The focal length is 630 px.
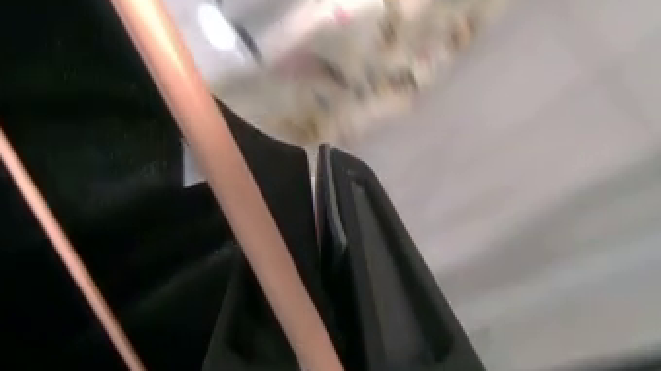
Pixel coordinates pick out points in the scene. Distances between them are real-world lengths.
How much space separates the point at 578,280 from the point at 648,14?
0.530m

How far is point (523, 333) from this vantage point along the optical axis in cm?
148.3

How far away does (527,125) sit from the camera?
4.409 ft

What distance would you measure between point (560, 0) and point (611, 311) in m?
0.639

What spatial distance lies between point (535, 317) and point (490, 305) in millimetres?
97

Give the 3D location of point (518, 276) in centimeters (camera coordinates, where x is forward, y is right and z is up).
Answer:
(142.3, 40.4, -20.0)

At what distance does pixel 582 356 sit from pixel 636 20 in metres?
0.728

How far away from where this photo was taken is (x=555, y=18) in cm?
125.3

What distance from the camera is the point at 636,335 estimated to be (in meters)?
1.355

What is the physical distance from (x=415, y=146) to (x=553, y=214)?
13.92 inches

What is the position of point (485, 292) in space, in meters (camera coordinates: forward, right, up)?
(1.486, 0.348, -0.245)

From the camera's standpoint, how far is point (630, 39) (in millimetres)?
1176

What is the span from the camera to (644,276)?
4.195 ft

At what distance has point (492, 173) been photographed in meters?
1.426

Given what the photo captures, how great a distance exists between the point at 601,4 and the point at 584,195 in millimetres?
365

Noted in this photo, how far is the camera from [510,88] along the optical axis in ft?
4.445

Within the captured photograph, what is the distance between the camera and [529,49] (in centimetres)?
130.6

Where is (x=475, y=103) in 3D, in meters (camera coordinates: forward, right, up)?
(1.417, 0.311, 0.178)
